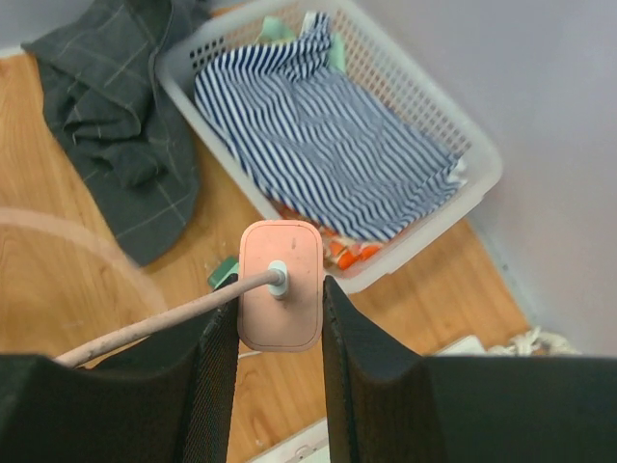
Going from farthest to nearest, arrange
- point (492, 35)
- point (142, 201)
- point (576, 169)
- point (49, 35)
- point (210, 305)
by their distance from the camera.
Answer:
point (49, 35) → point (142, 201) → point (492, 35) → point (576, 169) → point (210, 305)

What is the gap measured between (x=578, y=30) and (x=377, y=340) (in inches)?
16.09

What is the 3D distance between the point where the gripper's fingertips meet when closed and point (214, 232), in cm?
36.9

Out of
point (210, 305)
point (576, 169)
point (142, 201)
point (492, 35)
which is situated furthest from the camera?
point (142, 201)

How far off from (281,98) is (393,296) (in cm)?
28.1

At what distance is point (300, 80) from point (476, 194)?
0.267 metres

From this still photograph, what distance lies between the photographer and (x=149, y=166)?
0.488 metres

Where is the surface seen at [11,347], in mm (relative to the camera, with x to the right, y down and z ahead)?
(-313, 122, 426)

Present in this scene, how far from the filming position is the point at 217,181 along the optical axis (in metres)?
0.527

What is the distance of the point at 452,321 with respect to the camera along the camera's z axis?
50.4 centimetres

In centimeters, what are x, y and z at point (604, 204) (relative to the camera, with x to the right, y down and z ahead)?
(28.3, -2.6, 39.9)

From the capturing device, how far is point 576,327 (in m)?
0.478

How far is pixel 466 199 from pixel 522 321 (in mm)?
188

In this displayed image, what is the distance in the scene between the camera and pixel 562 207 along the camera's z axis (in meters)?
0.443

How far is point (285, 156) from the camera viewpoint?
1.608 ft

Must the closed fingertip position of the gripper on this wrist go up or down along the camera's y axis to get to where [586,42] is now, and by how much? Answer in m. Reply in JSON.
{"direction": "up", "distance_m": 0.183}

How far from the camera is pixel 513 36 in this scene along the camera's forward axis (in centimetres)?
42.7

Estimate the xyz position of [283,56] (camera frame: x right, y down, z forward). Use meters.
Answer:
(-0.032, -0.224, 0.527)

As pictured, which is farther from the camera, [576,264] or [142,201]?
[142,201]

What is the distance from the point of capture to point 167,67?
0.452m

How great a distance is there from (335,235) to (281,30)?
0.904ft

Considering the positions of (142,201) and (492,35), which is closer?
(492,35)

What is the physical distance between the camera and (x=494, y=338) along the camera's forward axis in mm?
504

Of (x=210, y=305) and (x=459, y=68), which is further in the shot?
(x=459, y=68)

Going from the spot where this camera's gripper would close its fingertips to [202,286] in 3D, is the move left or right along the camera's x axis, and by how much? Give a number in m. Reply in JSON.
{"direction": "left", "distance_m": 0.113}

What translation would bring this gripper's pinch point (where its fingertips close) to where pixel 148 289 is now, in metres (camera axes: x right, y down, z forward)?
(-0.172, 0.048, 0.318)

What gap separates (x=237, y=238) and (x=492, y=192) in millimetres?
324
